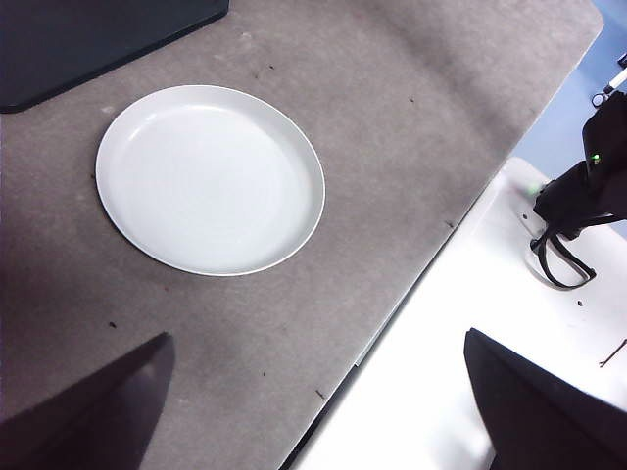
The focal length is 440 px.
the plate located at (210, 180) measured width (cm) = 19
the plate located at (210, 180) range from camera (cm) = 39
